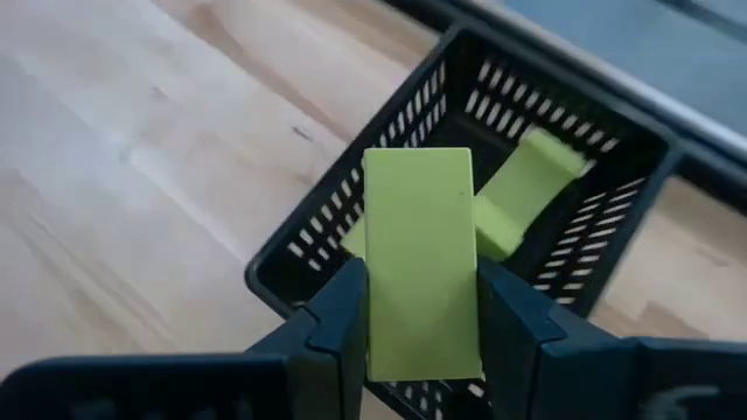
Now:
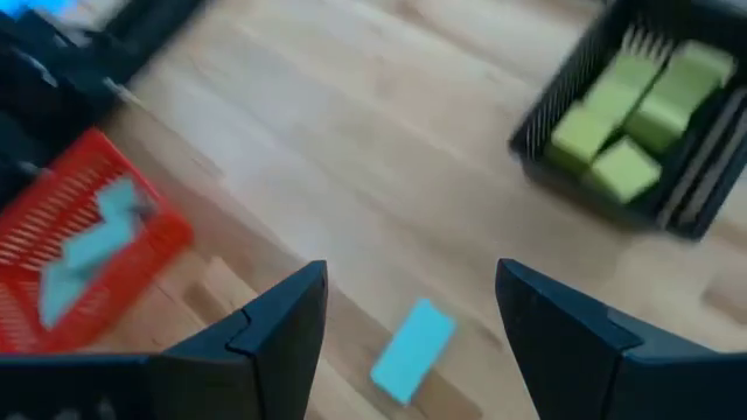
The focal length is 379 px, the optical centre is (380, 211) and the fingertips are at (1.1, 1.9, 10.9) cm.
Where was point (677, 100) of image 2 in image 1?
[511, 211]
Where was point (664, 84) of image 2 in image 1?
[500, 179]
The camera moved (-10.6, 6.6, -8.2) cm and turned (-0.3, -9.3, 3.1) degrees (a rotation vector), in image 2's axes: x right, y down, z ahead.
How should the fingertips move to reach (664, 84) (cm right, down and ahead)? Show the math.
Match in image 1: (500, 179)
Lens distortion: small
Corrected for the turn = (500, 179) rotated by (0.3, 9.3, -3.1) degrees = (570, 166)
Disparity in x = 570 - 664 = -94 px
Pixels from centre = 570 - 380 = 190 px
Depth = (focal length * move right - pixels from centre * move ahead) / disparity = (379 * (-10.6) - 190 * (-8.2)) / (-94) = (-4017.4 - (-1558)) / (-94) = -2459.4 / (-94) = 26.2 cm
Right of the camera ≈ 19.9 cm
Down from the camera ≈ -8.9 cm
Offset = (right, down, depth) - fingertips = (19.9, -8.9, 26.2) - (1.1, 1.9, 10.9) = (18.8, -10.8, 15.3) cm
Between the fingers? no
